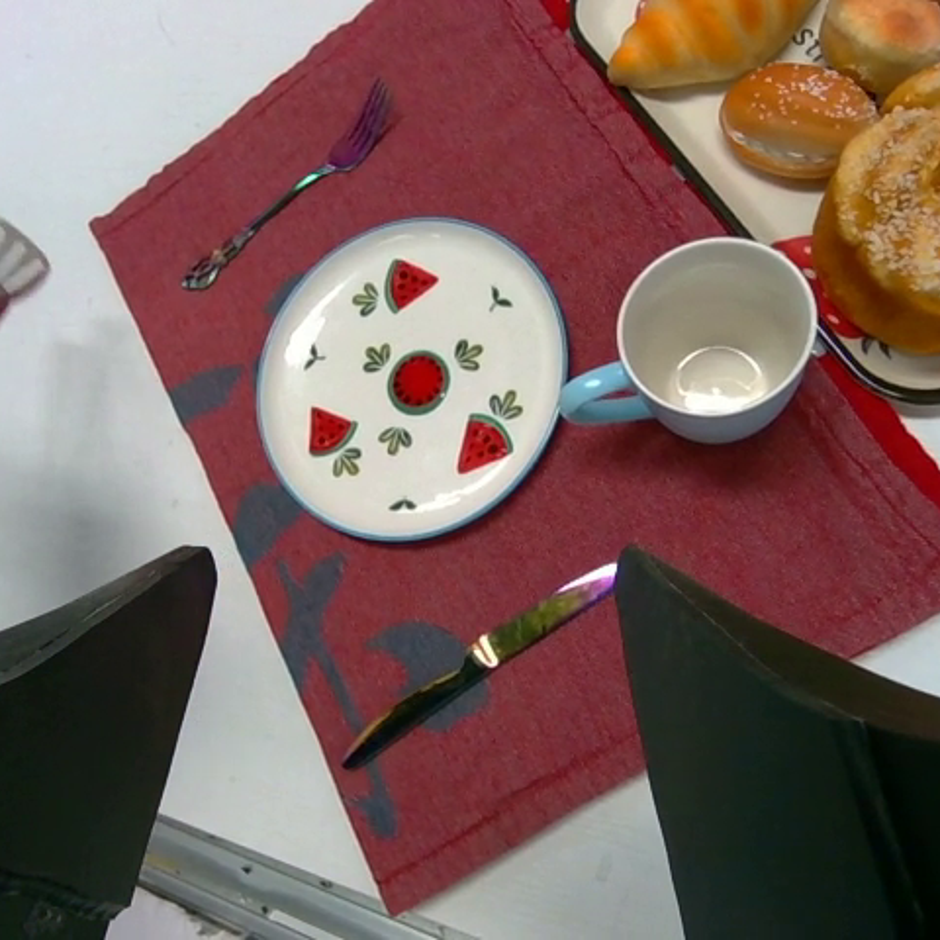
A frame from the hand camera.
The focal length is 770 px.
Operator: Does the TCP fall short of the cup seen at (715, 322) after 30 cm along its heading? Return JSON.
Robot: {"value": false}
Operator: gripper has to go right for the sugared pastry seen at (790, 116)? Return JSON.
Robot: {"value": true}
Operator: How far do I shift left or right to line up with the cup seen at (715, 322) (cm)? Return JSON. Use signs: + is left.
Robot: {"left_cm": -14.2}
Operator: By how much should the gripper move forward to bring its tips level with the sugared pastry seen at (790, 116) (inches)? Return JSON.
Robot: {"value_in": 12.7}
